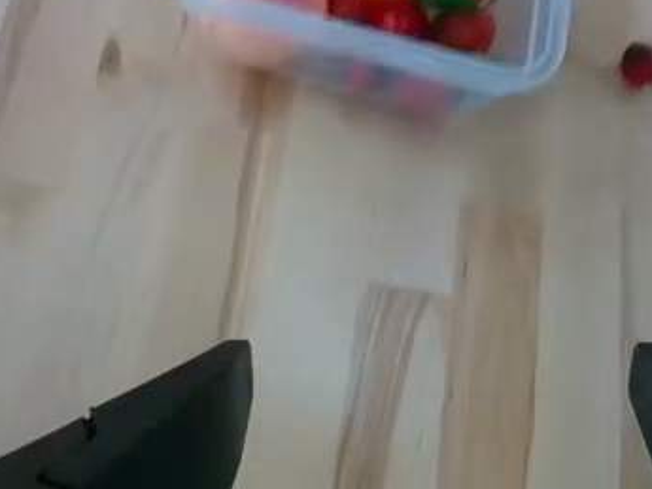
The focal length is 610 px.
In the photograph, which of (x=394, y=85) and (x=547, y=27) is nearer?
(x=547, y=27)

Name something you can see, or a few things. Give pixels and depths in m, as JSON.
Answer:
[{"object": "tupperware", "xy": [367, 0], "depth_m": 0.276}]

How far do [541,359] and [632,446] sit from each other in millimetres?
59

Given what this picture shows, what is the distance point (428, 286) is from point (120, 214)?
0.138m

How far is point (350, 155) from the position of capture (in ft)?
0.954

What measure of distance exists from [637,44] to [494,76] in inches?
5.63

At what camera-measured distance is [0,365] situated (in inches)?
9.76

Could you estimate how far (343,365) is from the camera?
26.4 cm

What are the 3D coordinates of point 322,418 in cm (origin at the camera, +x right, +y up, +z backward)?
(-0.1, -7.3, -25.6)

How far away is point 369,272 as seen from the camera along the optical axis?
276mm

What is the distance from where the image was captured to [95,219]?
268 mm

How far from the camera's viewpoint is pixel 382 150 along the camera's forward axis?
0.294 metres

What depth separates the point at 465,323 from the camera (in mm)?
275

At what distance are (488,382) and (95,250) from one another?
179 mm

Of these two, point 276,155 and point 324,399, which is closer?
point 324,399

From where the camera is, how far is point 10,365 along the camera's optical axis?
0.815ft

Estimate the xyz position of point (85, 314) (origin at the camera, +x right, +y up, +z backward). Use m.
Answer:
(-0.096, -0.029, -0.257)

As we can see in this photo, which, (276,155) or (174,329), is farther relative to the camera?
(276,155)
